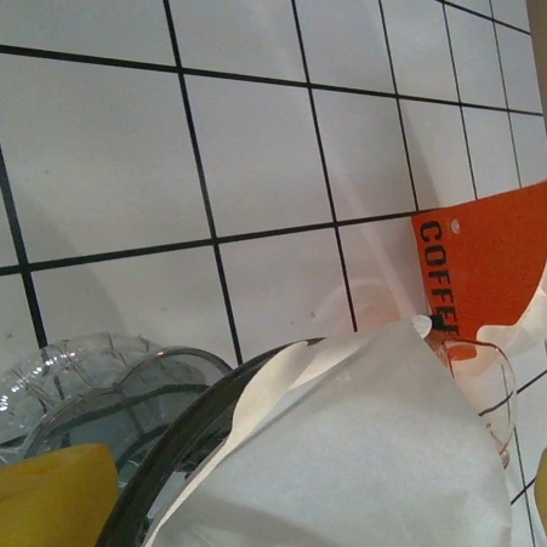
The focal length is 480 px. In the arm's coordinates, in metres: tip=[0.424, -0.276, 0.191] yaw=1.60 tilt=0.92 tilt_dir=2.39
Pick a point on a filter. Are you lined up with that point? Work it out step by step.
Filter: at (346, 485)
Going straight down, the gripper lands at: (251, 450)
Gap right in the image ≈ 0.023 m
Gap up in the image ≈ -0.010 m
Image right, in the arm's axes = (cos(yaw), sin(yaw)) = (cos(1.60), sin(1.60)) = (-0.029, 1.000)
Image up, in the arm's axes = (-sin(yaw), cos(yaw)) = (-1.000, -0.029)
Move = gap right · image right + gap up · image up = 0.023 · (-0.029, 1.000) + (-0.010) · (-1.000, -0.029) = (0.009, 0.023) m
New position = tip + move = (0.424, -0.276) + (0.009, 0.023) = (0.433, -0.253) m
Distance to move = √(0.009² + 0.023²) = 0.025 m
Lined up (within 0.02 m)? 0.025 ≥ 0.02, so no
